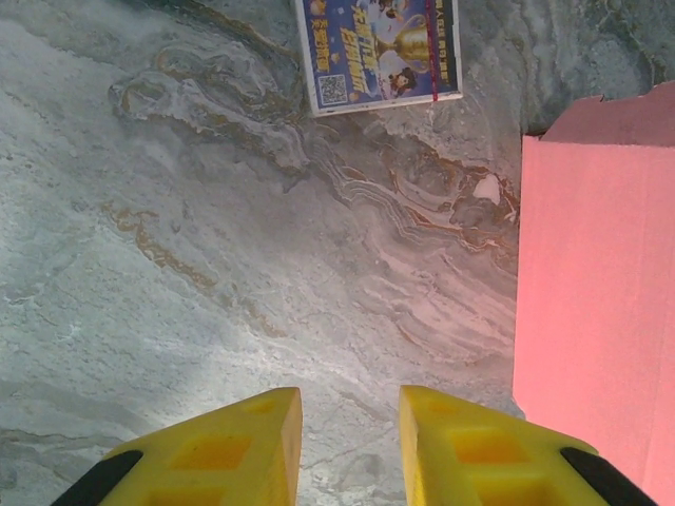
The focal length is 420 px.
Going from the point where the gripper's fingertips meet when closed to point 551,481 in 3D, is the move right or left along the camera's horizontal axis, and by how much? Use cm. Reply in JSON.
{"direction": "right", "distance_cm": 2.7}

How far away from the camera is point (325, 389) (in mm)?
276

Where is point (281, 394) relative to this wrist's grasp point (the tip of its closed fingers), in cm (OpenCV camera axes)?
(-1.4, -0.6, -0.8)

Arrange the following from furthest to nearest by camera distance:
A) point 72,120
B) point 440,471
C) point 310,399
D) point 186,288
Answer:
point 310,399 → point 186,288 → point 72,120 → point 440,471

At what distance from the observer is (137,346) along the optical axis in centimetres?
23.5

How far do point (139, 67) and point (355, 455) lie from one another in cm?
27.7

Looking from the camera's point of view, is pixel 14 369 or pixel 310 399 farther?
pixel 310 399

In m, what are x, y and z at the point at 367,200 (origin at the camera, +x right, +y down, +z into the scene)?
(0.015, -0.032, 0.253)

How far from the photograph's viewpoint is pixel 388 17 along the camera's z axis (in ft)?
0.698

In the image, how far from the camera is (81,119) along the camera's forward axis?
0.202m

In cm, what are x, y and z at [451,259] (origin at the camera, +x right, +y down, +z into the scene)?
(7.4, 0.4, 27.9)

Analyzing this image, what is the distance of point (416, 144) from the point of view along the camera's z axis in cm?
25.3

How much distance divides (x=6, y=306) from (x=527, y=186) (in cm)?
31.1

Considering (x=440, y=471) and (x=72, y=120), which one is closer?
(x=440, y=471)

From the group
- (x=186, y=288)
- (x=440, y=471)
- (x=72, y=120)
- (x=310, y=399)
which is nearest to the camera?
(x=440, y=471)

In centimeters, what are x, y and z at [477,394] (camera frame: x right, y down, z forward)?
(10.2, 10.7, 31.4)

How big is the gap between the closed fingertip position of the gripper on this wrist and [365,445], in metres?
0.228

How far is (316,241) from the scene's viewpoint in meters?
0.250

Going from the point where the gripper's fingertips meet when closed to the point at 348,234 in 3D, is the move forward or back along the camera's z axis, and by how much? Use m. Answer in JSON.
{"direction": "forward", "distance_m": 0.162}

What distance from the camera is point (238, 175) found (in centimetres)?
22.9

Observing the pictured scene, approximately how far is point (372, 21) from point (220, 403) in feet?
0.775

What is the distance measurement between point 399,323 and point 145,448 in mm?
226

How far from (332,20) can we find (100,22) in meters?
0.111

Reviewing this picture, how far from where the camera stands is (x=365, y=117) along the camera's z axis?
0.789 feet

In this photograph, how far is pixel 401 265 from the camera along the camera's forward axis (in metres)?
0.270

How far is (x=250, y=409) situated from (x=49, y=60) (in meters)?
0.206

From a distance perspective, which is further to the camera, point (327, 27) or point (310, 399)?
point (310, 399)
